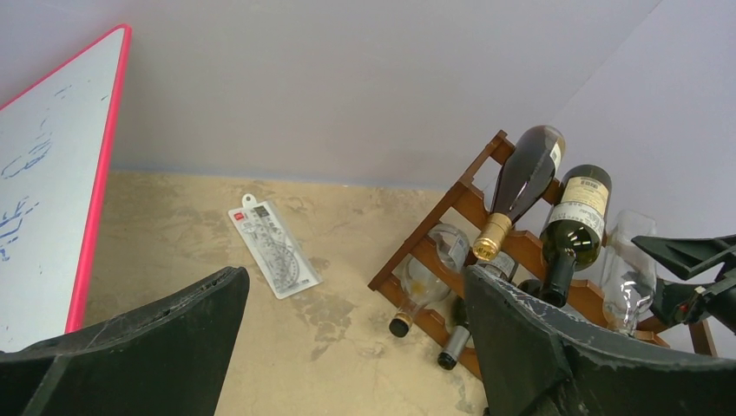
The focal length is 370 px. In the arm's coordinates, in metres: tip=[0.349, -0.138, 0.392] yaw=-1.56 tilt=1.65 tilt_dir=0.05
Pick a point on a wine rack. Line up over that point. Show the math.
Wine rack: pixel (461, 199)
Where the gripper would land: below the image
Gap right in the image ≈ 0.194 m
Gap up in the image ≈ 0.271 m
Image right, in the arm's axes = (cos(yaw), sin(yaw)) = (cos(-1.56), sin(-1.56)) = (0.011, -1.000)
Image up, in the arm's axes = (-sin(yaw), cos(yaw)) = (1.000, 0.011)
Move = gap right · image right + gap up · image up = 0.194 · (0.011, -1.000) + 0.271 · (1.000, 0.011) = (0.273, -0.191) m
Goal = tip + move = (0.349, -0.138) + (0.273, -0.191) = (0.622, -0.329) m
Distance to move = √(0.273² + (-0.191)²) = 0.333 m
Lined up before the move (within 0.02 m)? 0.333 ≥ 0.02, so no
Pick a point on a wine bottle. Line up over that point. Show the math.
Wine bottle: pixel (528, 172)
Where the gripper would land: below the image
Gap right in the image ≈ 0.275 m
Gap up in the image ≈ 0.312 m
Image right, in the arm's axes = (cos(yaw), sin(yaw)) = (cos(-1.56), sin(-1.56)) = (0.011, -1.000)
Image up, in the arm's axes = (-sin(yaw), cos(yaw)) = (1.000, 0.011)
Move = gap right · image right + gap up · image up = 0.275 · (0.011, -1.000) + 0.312 · (1.000, 0.011) = (0.315, -0.272) m
Goal = tip + move = (0.349, -0.138) + (0.315, -0.272) = (0.664, -0.410) m
Distance to move = √(0.315² + (-0.272)²) = 0.416 m
Lined up before the move (within 0.02 m)? 0.416 ≥ 0.02, so no
